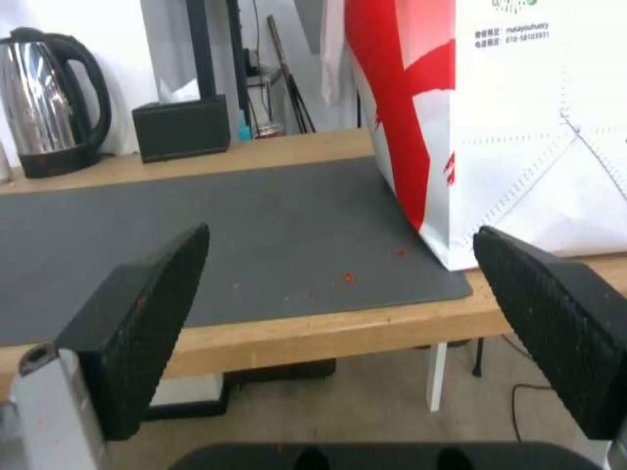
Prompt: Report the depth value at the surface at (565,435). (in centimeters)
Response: 106.4 centimeters

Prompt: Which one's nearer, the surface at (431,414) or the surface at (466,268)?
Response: The surface at (466,268)

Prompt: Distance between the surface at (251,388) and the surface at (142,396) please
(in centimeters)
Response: 128.7 centimeters

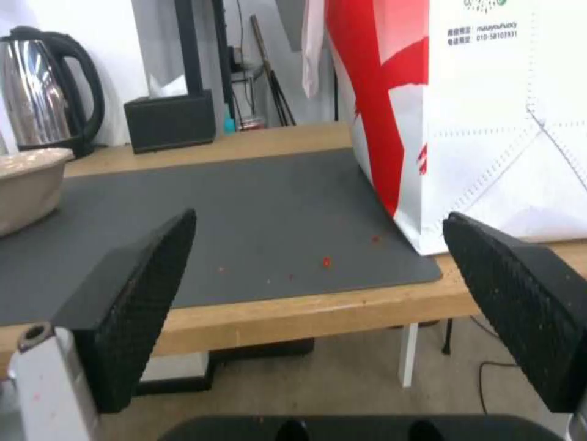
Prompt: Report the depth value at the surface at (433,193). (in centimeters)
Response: 28.3 centimeters

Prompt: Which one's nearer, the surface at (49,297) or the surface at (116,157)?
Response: The surface at (49,297)

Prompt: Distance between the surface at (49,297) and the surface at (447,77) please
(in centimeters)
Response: 40.6 centimeters

